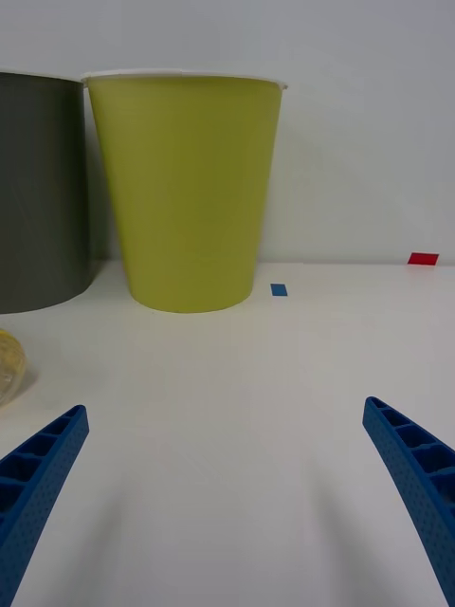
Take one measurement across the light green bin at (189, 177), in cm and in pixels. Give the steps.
Physical size: about 22.9 cm
Opposite edges: (165, 309), (185, 72)
Size in the image = sqrt((185 - 165)^2 + (309 - 72)^2) = 238 px
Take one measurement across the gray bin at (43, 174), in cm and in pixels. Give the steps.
Physical size: about 22.8 cm
Opposite edges: (45, 77), (45, 306)
Size in the image = 306 - 77 = 229 px
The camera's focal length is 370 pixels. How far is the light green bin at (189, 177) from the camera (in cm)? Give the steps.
Distance from the camera = focal length * physical size / size in the image = 370 * 22.9 / 238 = 35.6 cm
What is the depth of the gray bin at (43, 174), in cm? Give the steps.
Distance from the camera = focal length * physical size / size in the image = 370 * 22.8 / 229 = 36.8 cm
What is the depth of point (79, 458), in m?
0.234
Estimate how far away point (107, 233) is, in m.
0.538
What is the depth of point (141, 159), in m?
0.338
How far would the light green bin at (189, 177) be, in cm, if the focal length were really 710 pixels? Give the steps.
Distance from the camera = focal length * physical size / size in the image = 710 * 22.9 / 238 = 68.3 cm
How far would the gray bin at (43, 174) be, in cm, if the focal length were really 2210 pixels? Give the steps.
Distance from the camera = focal length * physical size / size in the image = 2210 * 22.8 / 229 = 220.0 cm
